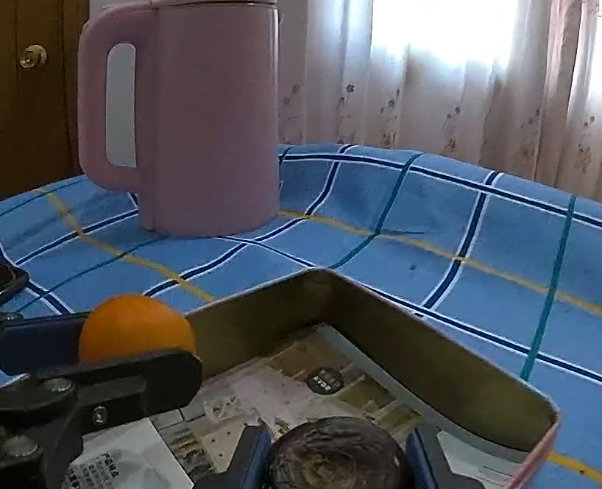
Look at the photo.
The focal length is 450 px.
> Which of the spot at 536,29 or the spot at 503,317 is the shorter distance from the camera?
spot at 503,317
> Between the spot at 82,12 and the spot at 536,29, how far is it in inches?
47.2
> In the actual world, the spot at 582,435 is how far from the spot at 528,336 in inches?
3.5
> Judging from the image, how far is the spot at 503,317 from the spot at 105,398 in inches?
10.2
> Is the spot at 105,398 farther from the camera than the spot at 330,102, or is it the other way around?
spot at 330,102
